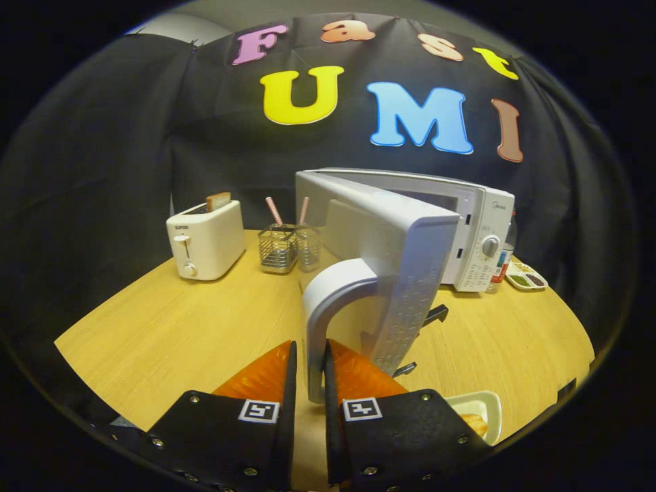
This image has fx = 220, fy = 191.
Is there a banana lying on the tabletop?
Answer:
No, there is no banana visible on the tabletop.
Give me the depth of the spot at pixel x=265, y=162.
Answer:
0.748 m
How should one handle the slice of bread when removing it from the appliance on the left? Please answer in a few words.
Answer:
Lift it gently, without crushing it.
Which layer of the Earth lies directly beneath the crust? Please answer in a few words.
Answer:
The mantle.
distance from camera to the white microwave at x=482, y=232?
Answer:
0.337 m
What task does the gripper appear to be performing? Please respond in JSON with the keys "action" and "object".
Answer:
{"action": "moving the door by its handle", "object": "microwave door"}
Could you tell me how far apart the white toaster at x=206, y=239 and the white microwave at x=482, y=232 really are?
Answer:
0.541 m
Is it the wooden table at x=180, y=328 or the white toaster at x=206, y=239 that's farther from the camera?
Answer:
The white toaster
